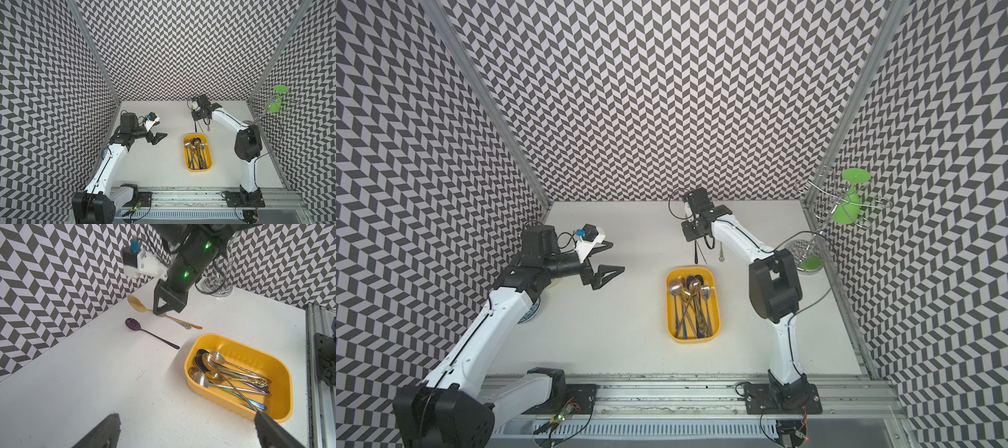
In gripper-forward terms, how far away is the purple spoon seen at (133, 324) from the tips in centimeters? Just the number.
39.1
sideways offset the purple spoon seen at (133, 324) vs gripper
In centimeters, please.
left 15.1
